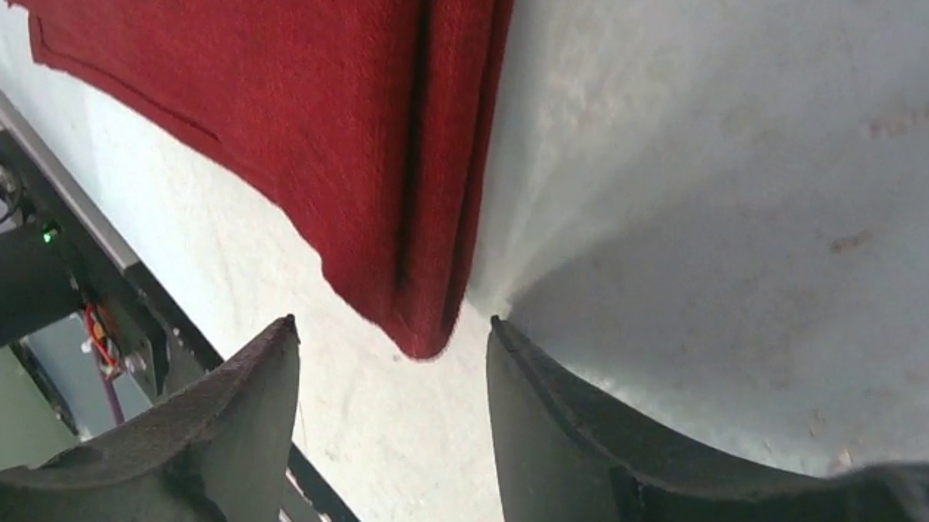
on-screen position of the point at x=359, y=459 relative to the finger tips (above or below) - below
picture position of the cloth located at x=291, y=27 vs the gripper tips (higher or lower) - higher
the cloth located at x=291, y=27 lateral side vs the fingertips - left
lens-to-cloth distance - 14.4 cm
